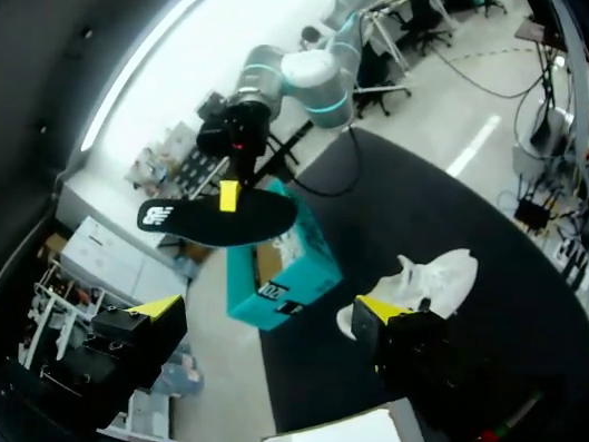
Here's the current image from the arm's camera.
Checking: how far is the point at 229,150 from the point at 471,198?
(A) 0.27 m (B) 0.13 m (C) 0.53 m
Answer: C
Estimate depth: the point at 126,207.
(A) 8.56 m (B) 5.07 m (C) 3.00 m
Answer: C
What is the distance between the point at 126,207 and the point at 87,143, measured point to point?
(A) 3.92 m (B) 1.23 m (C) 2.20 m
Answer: B
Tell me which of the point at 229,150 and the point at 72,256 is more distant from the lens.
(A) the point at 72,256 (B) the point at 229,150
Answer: A
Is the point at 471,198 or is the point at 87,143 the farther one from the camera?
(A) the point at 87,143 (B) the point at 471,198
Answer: A
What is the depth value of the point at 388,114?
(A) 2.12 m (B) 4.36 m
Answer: A
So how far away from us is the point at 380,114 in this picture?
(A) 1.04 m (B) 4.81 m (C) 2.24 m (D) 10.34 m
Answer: C
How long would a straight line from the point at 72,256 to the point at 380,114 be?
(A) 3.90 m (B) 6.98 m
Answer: A
